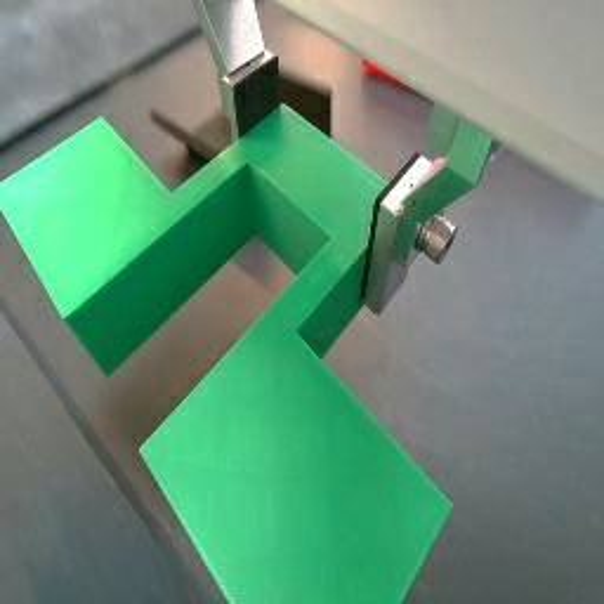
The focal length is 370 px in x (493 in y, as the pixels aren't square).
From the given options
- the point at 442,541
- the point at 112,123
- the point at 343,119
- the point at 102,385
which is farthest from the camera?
the point at 112,123

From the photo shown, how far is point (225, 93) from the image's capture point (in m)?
0.147

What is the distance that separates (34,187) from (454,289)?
226 millimetres

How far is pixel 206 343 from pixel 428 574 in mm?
148

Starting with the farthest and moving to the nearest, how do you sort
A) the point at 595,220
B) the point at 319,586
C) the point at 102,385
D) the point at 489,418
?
the point at 595,220
the point at 102,385
the point at 489,418
the point at 319,586

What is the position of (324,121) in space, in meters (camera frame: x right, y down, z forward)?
(0.023, -0.105, 0.286)

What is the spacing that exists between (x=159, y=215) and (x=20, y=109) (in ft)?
1.098

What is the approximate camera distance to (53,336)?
0.236 m

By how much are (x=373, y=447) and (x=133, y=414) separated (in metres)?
0.155

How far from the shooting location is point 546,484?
0.172 metres

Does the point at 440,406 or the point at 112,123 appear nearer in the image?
the point at 440,406

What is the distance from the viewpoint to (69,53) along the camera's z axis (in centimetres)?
38.6

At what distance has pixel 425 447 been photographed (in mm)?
186

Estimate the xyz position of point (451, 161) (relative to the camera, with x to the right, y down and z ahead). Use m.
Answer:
(0.041, -0.028, 0.096)

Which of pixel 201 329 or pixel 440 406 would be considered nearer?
pixel 440 406

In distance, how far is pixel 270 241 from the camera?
0.167 meters

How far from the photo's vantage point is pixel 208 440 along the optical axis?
0.100m

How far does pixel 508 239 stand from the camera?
25.4cm

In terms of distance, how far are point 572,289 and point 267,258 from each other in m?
0.196

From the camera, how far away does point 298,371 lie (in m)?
0.108

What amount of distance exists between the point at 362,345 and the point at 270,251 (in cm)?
8.6

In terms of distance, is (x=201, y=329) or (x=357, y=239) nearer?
(x=357, y=239)

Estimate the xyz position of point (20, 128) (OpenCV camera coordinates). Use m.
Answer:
(-0.270, -0.128, 0.358)
